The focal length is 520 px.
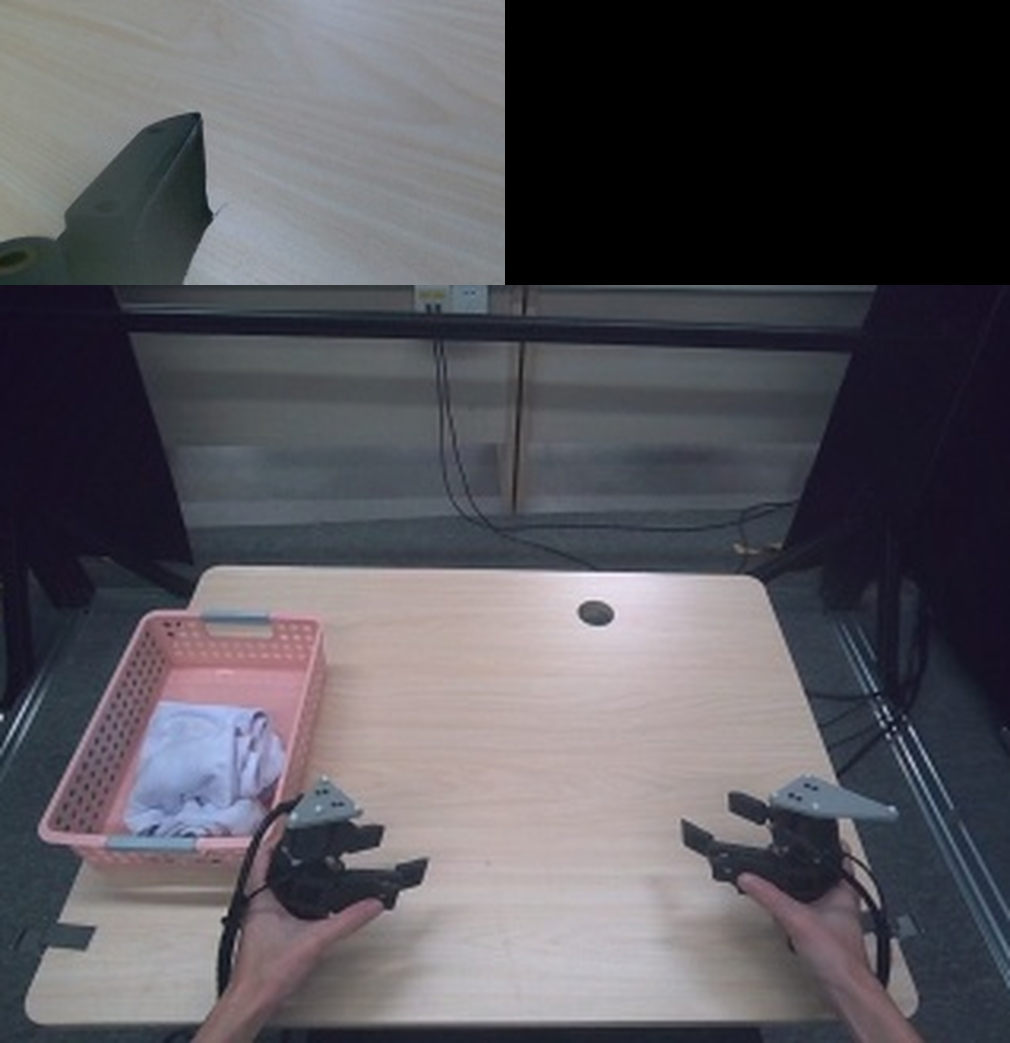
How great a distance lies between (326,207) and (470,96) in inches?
2.68

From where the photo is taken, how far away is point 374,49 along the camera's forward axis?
0.209 metres

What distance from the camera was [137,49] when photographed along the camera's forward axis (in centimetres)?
24.5

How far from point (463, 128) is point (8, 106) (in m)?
0.190

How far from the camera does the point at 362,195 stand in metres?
0.168

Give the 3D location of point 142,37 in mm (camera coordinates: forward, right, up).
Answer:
(250, -50, 50)

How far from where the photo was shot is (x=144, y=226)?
0.242 feet

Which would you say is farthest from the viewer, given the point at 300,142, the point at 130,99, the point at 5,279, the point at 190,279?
the point at 130,99

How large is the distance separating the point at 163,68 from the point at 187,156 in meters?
0.147

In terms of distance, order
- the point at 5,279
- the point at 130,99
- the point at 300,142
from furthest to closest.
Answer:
1. the point at 130,99
2. the point at 300,142
3. the point at 5,279

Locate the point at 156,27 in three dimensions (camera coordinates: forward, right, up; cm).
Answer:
(25.2, -4.4, 5.5)

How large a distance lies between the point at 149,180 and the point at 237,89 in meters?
0.137

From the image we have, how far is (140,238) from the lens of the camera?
0.072m

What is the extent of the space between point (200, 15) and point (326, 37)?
0.066 meters

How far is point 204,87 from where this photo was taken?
218mm

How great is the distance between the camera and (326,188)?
17.3 cm

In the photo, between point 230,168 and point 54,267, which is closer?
point 54,267

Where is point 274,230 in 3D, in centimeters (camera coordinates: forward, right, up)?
(16.8, 0.7, -2.8)

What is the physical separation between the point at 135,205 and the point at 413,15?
0.584 feet

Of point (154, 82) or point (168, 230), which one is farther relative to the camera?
point (154, 82)

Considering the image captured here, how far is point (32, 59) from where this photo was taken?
10.18 inches

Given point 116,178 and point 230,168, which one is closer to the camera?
point 116,178

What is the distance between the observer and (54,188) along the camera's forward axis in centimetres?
20.3
